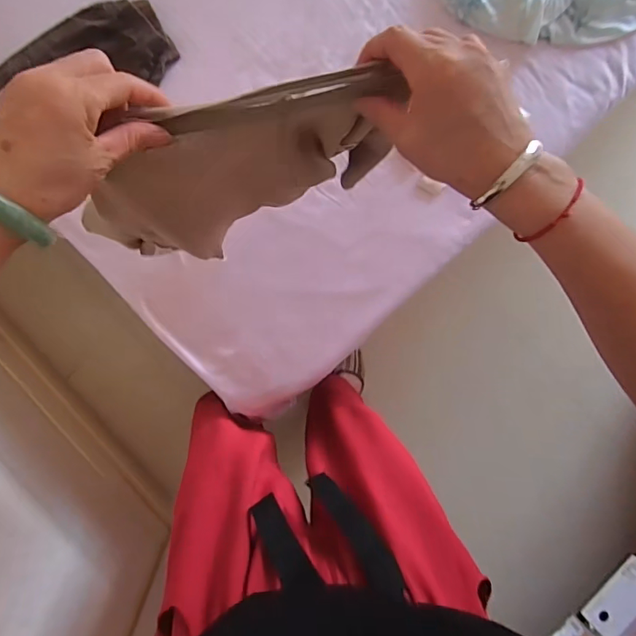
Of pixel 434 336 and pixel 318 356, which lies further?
pixel 434 336

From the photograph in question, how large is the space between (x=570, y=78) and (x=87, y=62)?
2.957ft

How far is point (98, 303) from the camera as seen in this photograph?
4.235 feet

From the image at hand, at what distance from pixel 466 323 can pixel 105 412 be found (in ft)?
3.542

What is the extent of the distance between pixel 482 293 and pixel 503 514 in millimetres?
615

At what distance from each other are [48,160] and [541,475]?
1.415 meters

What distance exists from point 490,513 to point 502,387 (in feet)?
1.180

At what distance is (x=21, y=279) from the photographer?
1149 mm

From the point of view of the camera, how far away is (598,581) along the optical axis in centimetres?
127.7

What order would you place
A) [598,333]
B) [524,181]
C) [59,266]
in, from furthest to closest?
1. [59,266]
2. [598,333]
3. [524,181]

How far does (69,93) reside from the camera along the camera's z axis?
0.225m

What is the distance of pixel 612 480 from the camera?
1250 mm

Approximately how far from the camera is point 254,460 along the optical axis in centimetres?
72.2

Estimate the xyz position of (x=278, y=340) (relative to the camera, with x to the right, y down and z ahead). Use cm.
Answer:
(-7.4, 3.6, 84.1)

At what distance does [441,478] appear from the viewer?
149.2 centimetres

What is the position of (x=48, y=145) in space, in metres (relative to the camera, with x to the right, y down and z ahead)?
(-0.144, -0.092, 0.226)

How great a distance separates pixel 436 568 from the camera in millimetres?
520

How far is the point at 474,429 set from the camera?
1436mm

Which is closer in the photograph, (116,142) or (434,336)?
(116,142)

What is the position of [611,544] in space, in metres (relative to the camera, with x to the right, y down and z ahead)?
(0.730, 0.553, 1.276)

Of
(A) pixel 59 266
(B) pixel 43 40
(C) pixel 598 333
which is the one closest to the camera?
(C) pixel 598 333

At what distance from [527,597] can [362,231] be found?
1106 millimetres

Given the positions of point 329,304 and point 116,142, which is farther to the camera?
point 329,304
